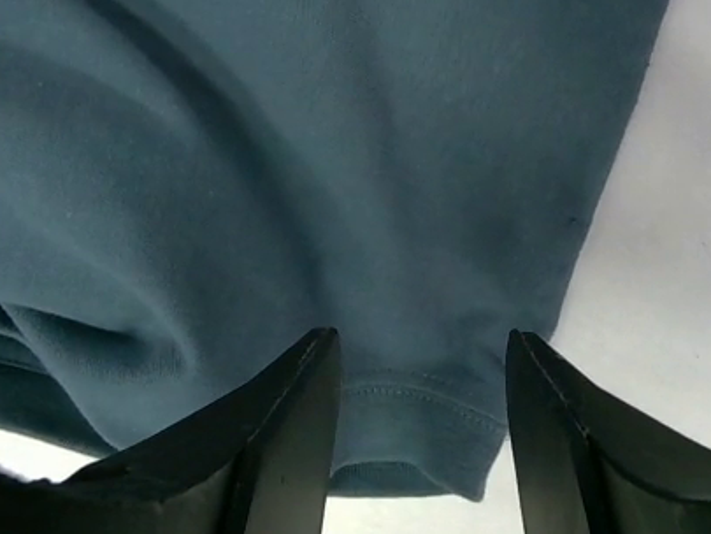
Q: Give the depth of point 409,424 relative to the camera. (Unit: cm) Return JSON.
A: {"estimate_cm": 20.0}
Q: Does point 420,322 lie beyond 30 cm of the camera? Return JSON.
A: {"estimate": false}
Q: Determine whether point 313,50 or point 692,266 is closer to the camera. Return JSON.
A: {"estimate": "point 313,50"}
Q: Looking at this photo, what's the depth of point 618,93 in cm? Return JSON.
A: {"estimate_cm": 16.2}
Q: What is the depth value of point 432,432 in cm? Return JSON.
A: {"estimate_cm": 19.9}
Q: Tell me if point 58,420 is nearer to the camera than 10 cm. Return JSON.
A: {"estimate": false}
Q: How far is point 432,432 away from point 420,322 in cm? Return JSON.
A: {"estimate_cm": 3.3}
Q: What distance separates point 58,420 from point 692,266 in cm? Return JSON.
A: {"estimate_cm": 18.5}
